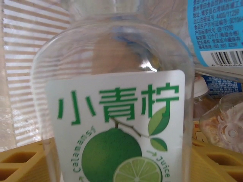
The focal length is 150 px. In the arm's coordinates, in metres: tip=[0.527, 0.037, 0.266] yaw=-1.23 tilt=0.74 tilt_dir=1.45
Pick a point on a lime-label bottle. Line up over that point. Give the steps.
Lime-label bottle: at (114, 125)
Going straight down, the gripper lands at: (121, 144)
Offset right in the picture ~ 0.016 m, after correcting for the viewing angle (in raw pixels, the point is left of the landing spot)
Offset up in the picture ~ 0.024 m
Picture right, in the arm's axes = (cos(yaw), sin(yaw)) = (cos(-1.23), sin(-1.23)) = (0.334, -0.942)
Picture up, in the arm's axes = (-sin(yaw), cos(yaw)) = (0.942, 0.334)
Move = offset right * picture right + offset up * picture up = 0.016 * (0.334, -0.942) + 0.024 * (0.942, 0.334) = (0.028, -0.007) m
New position = tip + move = (0.527, 0.037) + (0.028, -0.007) = (0.555, 0.030) m
Distance to move = sqrt(0.028**2 + (-0.007)**2) = 0.029 m
Already lined up (within 0.02 m)? 0.029 >= 0.02, so no
